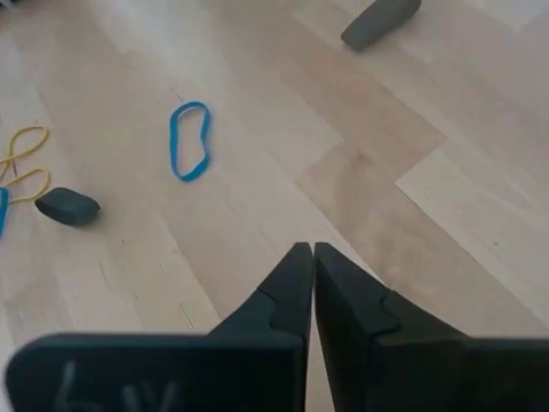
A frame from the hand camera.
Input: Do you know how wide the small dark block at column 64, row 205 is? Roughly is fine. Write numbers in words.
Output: three centimetres
